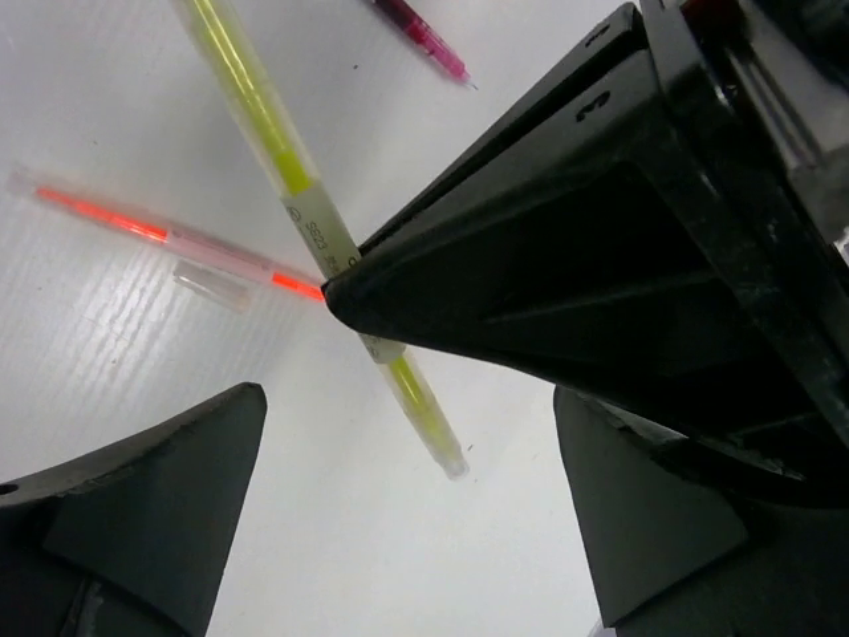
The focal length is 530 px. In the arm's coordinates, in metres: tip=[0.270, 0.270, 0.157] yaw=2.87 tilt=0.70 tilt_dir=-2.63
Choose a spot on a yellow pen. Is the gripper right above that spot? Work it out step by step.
Yellow pen: at (210, 20)
Spot straight below the gripper: (408, 390)
Error right in the picture ≈ -0.039 m
Error up in the picture ≈ 0.091 m
Picture right, in the arm's axes = (cos(yaw), sin(yaw)) = (cos(2.87), sin(2.87)) = (-0.963, 0.268)
Picture up, in the arm's axes = (-sin(yaw), cos(yaw)) = (-0.268, -0.963)
Move = error right * picture right + error up * picture up = -0.039 * (-0.963, 0.268) + 0.091 * (-0.268, -0.963) = (0.013, -0.098) m
New position = tip + move = (0.270, 0.270) + (0.013, -0.098) = (0.283, 0.172) m
Distance to move = sqrt(0.013^2 + (-0.098)^2) = 0.099 m
Lined up (within 0.02 m)? 0.099 >= 0.02, so no
